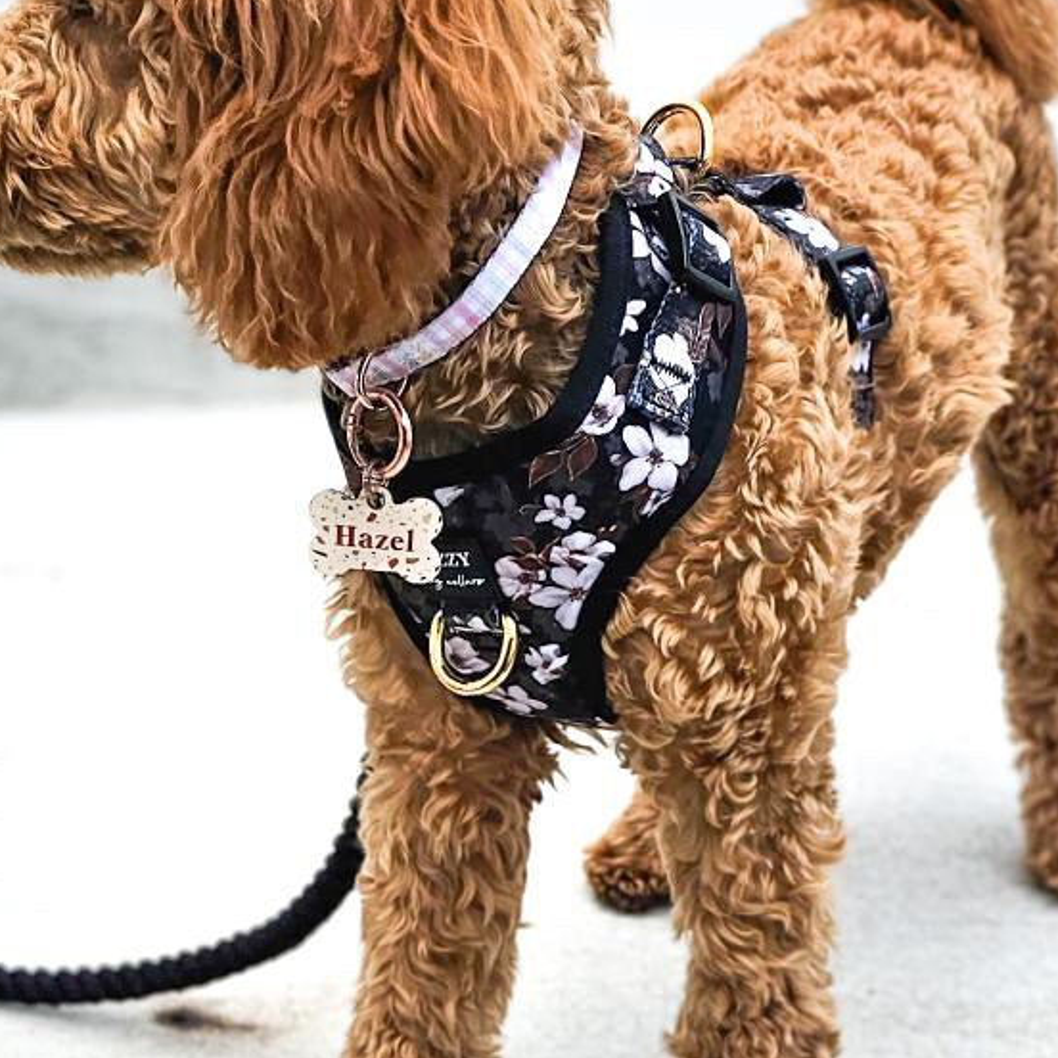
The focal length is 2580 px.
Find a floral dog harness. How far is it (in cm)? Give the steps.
Pixel: (606, 449)
Edges: (449, 687), (782, 177)
Apparent size = √((782 - 449)² + (687 - 177)²) = 609 px
True size ≈ 18.0 cm
Distance from the camera = focal length × true size / apparent size = 2580 × 18.0 / 609 = 76.3 cm
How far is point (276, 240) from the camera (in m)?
0.691
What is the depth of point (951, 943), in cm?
104.9
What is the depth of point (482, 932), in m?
0.838
